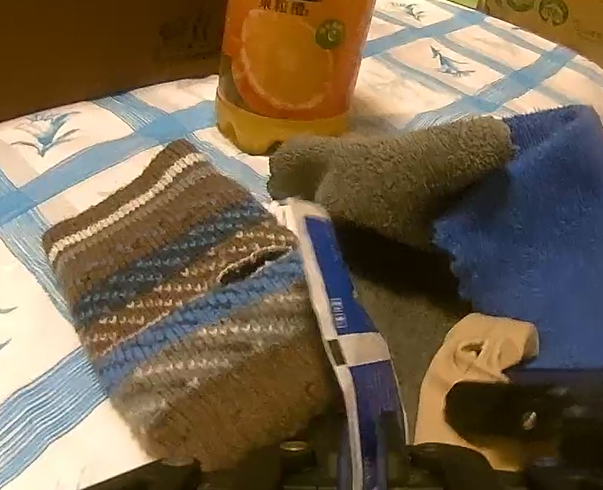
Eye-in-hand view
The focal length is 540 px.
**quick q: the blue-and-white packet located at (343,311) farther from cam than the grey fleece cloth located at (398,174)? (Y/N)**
N

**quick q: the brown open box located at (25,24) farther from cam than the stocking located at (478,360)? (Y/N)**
Y

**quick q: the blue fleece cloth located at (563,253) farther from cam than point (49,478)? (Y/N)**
Y

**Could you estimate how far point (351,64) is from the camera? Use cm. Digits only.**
30.0

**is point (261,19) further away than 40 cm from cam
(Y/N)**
N

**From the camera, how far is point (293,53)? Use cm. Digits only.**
27.8

